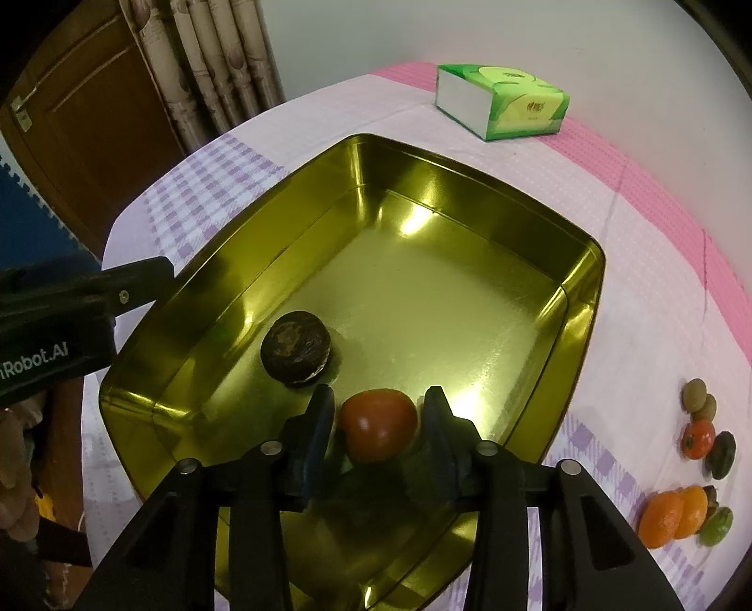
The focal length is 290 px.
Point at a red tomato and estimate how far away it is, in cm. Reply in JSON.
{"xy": [377, 421], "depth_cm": 9.9}
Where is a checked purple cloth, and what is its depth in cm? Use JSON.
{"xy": [202, 194], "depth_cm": 23.0}
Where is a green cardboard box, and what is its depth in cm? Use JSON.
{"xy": [497, 102], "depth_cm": 19.8}
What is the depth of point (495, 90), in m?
0.188
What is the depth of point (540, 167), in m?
0.221
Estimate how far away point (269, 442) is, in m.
0.078
